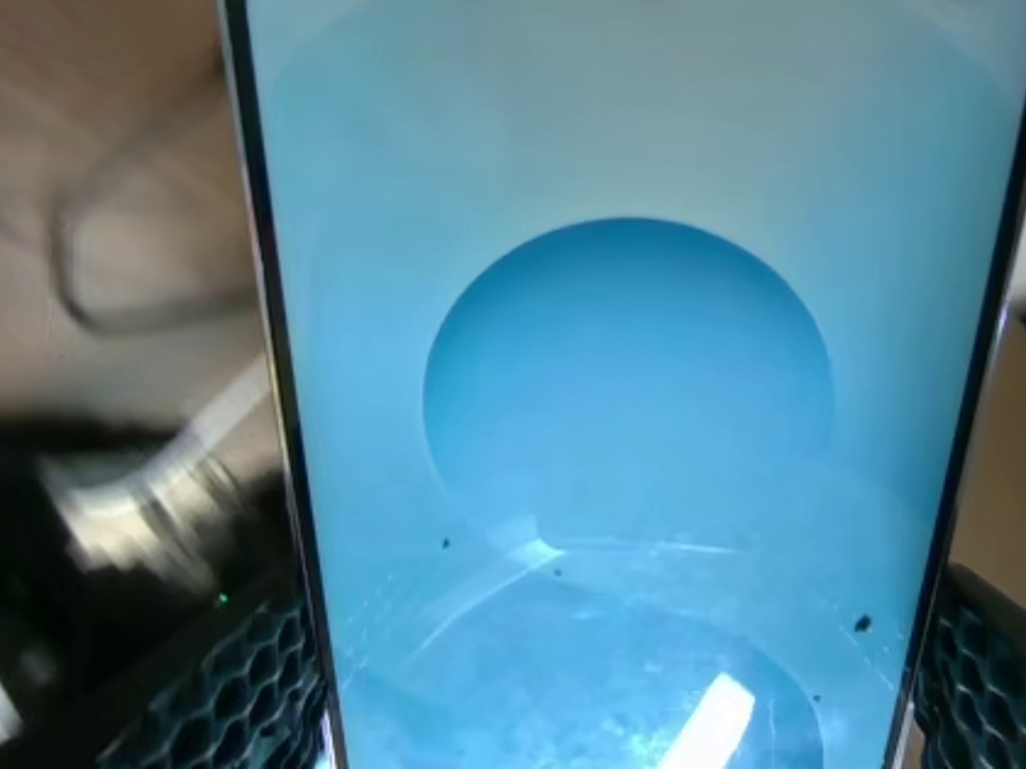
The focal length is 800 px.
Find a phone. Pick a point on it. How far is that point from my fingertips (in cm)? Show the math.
Where the fingertips would meet: pixel (601, 612), depth: about 9.5 cm
Phone: pixel (643, 123), depth: about 6.8 cm
Ahead = object depth - fingertip depth = 6.8 - 9.5 = -2.7 cm
Right of the fingertips: about 0.4 cm
Down from the fingertips: about -5.2 cm
Total distance = sqrt(ahead^2 + right^2 + down^2) = sqrt((-2.7)^2 + 0.4^2 + (-5.2)^2) = 5.9 cm
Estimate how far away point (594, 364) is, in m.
0.08
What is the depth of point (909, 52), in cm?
6.6
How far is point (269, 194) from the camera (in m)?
0.07
